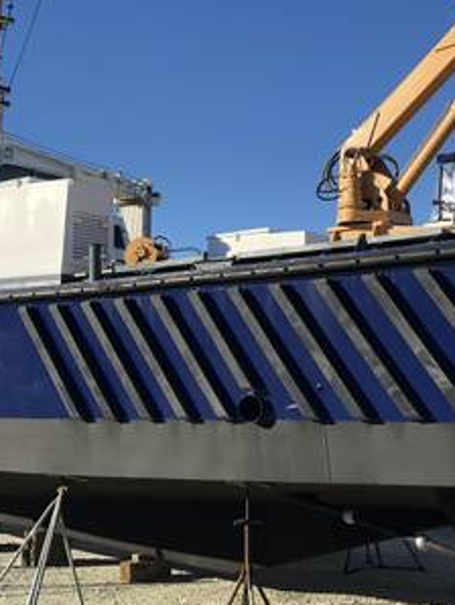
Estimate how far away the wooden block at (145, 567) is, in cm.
722.3
